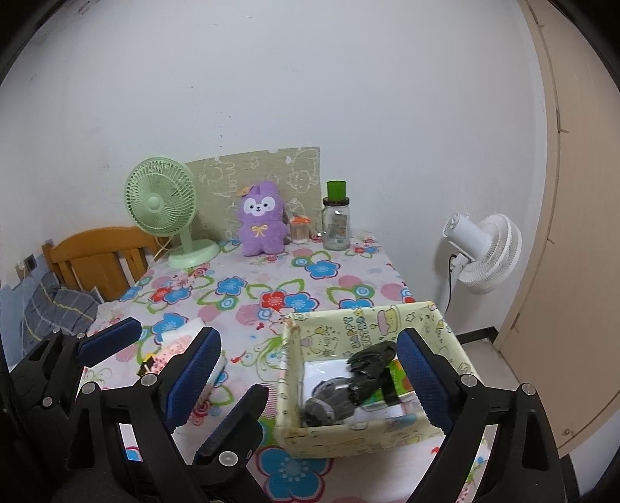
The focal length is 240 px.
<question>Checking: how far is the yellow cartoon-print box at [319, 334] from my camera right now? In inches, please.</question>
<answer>about 11.5 inches</answer>
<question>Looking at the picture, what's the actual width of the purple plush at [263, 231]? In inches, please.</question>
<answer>about 4.9 inches</answer>
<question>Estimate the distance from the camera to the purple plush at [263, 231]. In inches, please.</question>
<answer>about 24.9 inches</answer>
